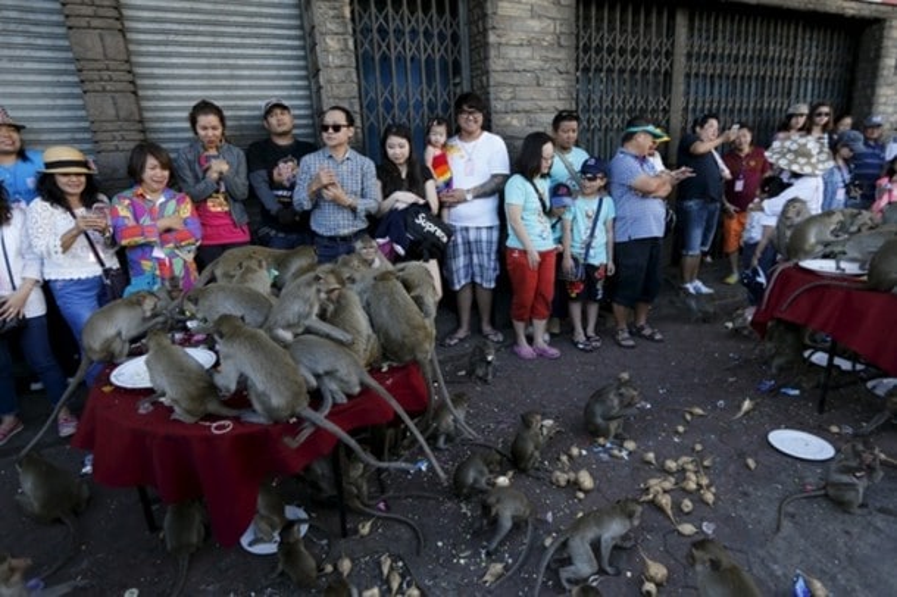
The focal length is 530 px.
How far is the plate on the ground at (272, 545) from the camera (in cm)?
289.6
